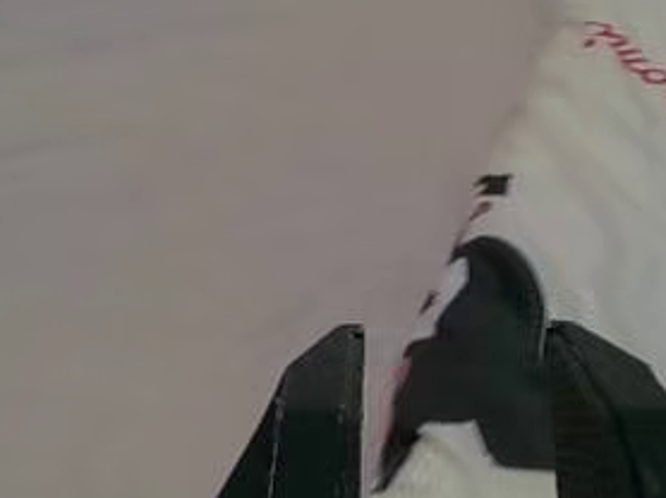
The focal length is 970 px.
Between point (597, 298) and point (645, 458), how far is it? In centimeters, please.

39

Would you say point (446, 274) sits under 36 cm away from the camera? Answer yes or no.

no

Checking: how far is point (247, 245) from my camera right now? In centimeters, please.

55

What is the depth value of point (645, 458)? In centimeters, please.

8

